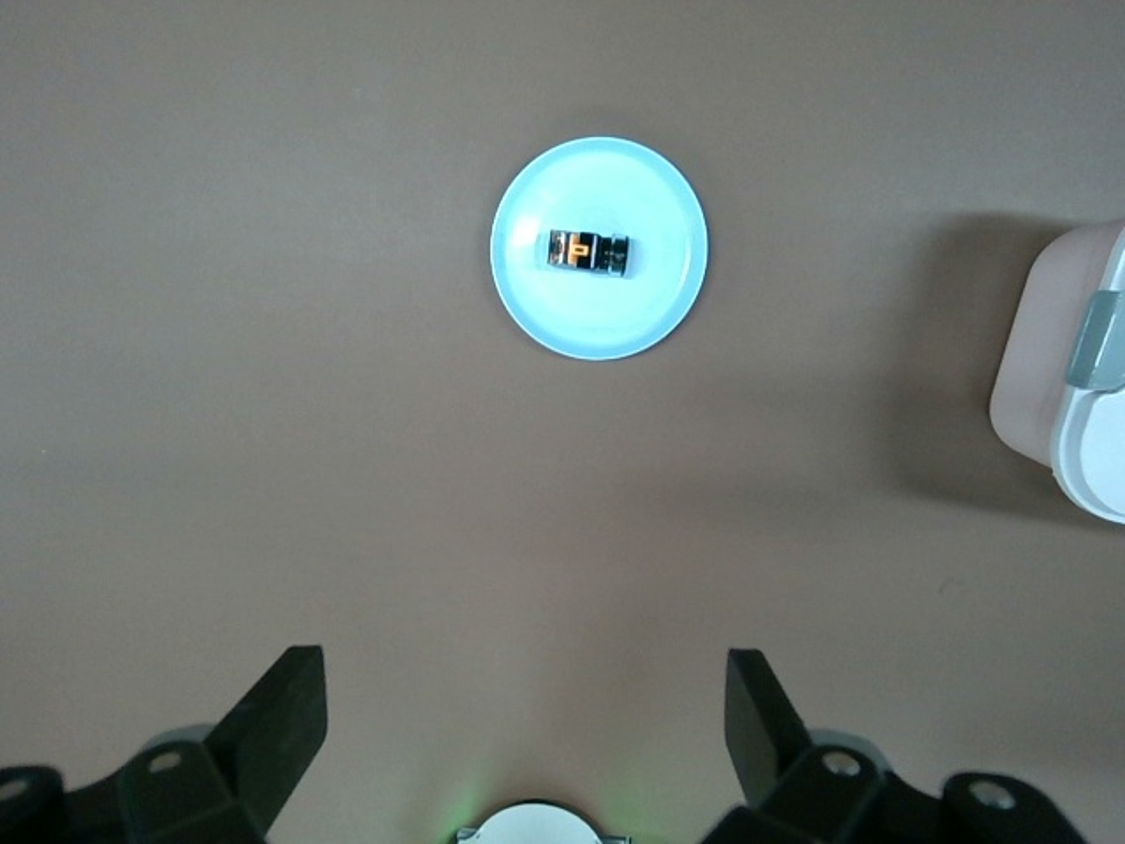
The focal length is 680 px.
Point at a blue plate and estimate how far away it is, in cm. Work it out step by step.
Location: (660, 291)
Edges: (599, 138), (599, 359)
Span in pixels = 359 - 138 = 221 px
True span: about 18.5 cm
Depth = focal length * true span / span in pixels = 680 * 18.5 / 221 = 56.9 cm
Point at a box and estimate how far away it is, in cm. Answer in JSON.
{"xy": [1062, 378], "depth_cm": 48.7}
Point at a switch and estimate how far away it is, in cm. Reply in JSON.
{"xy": [589, 250], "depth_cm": 56.4}
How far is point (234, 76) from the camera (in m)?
0.582
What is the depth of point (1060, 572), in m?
0.637
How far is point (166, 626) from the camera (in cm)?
69.4
